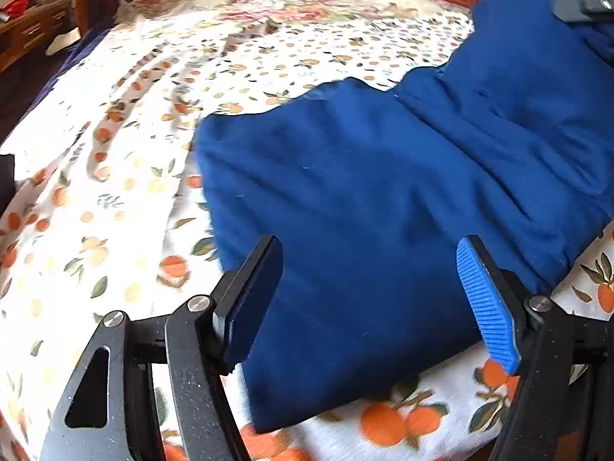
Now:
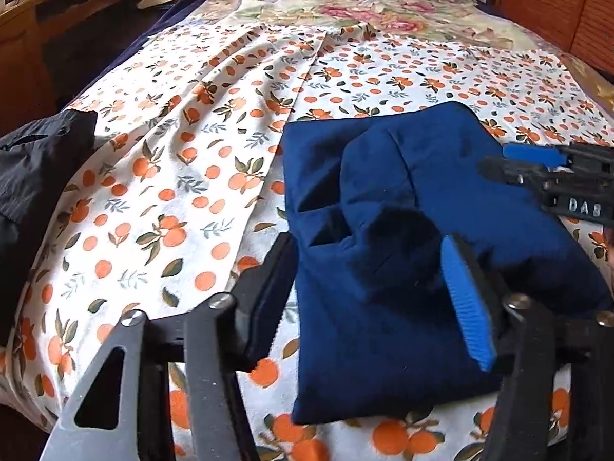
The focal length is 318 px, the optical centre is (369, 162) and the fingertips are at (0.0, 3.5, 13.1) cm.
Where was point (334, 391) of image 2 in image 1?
[290, 385]
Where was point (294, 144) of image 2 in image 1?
[207, 138]
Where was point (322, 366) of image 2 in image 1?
[269, 362]
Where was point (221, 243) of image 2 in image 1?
[144, 251]
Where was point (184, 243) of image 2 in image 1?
[106, 260]
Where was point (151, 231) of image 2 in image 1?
[76, 256]
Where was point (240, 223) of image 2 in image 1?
[160, 225]
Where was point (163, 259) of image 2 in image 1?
[90, 281]
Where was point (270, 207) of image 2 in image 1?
[188, 203]
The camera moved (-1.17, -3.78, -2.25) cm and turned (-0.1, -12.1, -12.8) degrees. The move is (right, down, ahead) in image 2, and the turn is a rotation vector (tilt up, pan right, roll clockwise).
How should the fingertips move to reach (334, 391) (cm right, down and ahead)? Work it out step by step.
Same point in image 1: (290, 385)
Lens distortion: too large to triangulate
Estimated depth ~ 13.8 cm
Right of the camera ~ -1.9 cm
Down from the camera ~ 12.4 cm
From the fingertips = (right, down, depth) - fingertips = (-1.9, 12.4, 13.8) - (0.0, 3.5, 13.1) = (-1.9, 8.9, 0.7) cm
Would the fingertips close on that exact spot? no
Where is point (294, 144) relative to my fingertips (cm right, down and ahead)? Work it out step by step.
Same point in image 1: (207, 138)
Lens distortion: too large to triangulate
Estimated depth ~ 32.3 cm
Right of the camera = (x - centre x) * depth / focal length = (294 - 369) * 32.3 / 318 = -7.6 cm
Down from the camera = (y - centre y) * depth / focal length = (144 - 162) * 32.3 / 318 = -1.8 cm
From the fingertips = (right, down, depth) - fingertips = (-7.6, -1.8, 32.3) - (0.0, 3.5, 13.1) = (-7.6, -5.3, 19.2) cm
Would the fingertips close on that exact spot? no
